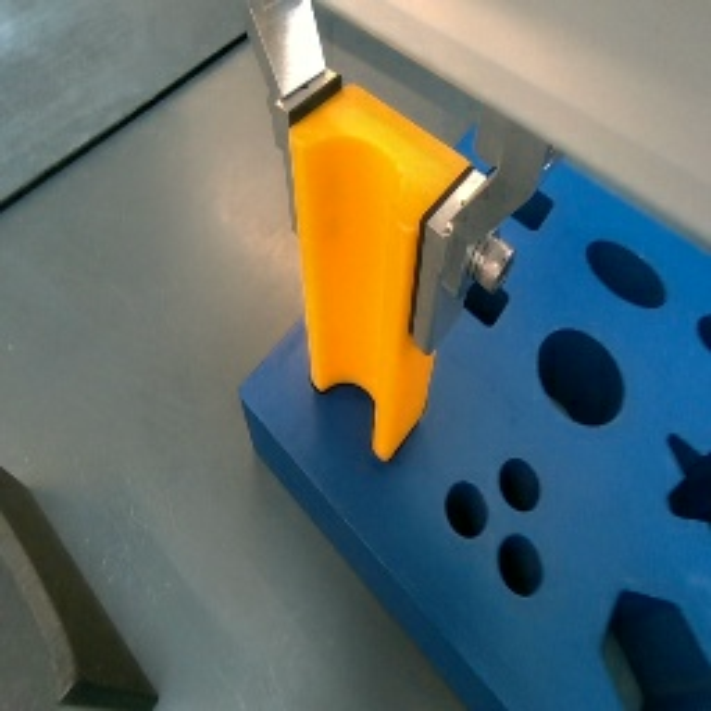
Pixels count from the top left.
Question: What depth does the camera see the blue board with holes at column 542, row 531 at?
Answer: 18.0 centimetres

